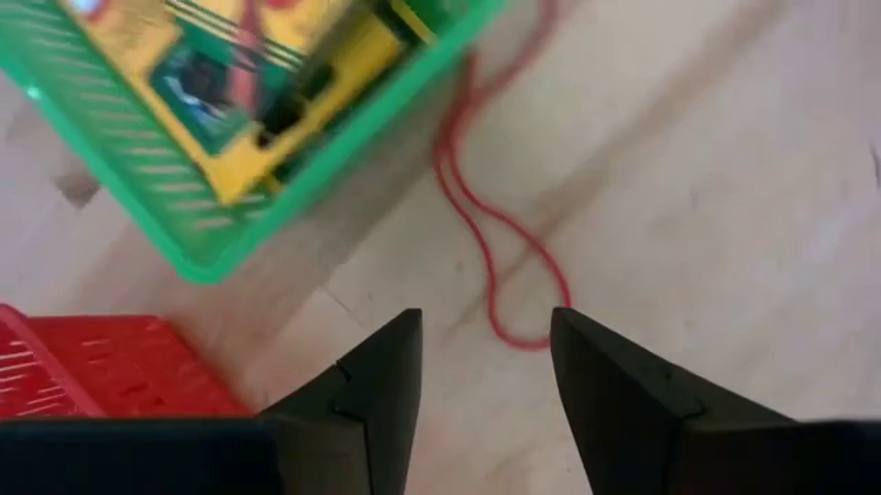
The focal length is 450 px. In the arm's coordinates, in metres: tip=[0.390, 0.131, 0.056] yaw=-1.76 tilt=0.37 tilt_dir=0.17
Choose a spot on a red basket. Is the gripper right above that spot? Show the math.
Red basket: at (99, 366)
Going straight down, the gripper lands at: (492, 298)
Gap right in the picture ≈ -0.120 m
Gap up in the picture ≈ -0.018 m
Picture right, in the arm's axes = (cos(yaw), sin(yaw)) = (cos(-1.76), sin(-1.76)) = (-0.188, -0.982)
Picture up, in the arm's axes = (-sin(yaw), cos(yaw)) = (0.982, -0.188)
Move = gap right × picture right + gap up × picture up = -0.120 × (-0.188, -0.982) + (-0.018) × (0.982, -0.188) = (0.005, 0.121) m
Target = tip + move = (0.390, 0.131) + (0.005, 0.121) = (0.395, 0.252) m
Distance to move = √(0.005² + 0.121²) = 0.121 m
Lined up (within 0.02 m)? 0.121 ≥ 0.02, so no
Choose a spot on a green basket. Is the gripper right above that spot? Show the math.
Green basket: at (207, 235)
Going straight down, the gripper lands at: (492, 298)
Gap right in the picture ≈ -0.077 m
Gap up in the picture ≈ 0.022 m
Picture right, in the arm's axes = (cos(yaw), sin(yaw)) = (cos(-1.76), sin(-1.76)) = (-0.188, -0.982)
Picture up, in the arm's axes = (-sin(yaw), cos(yaw)) = (0.982, -0.188)
Move = gap right × picture right + gap up × picture up = -0.077 × (-0.188, -0.982) + 0.022 × (0.982, -0.188) = (0.036, 0.071) m
Target = tip + move = (0.390, 0.131) + (0.036, 0.071) = (0.426, 0.202) m
Distance to move = √(0.036² + 0.071²) = 0.080 m
Lined up (within 0.02 m)? 0.080 ≥ 0.02, so no
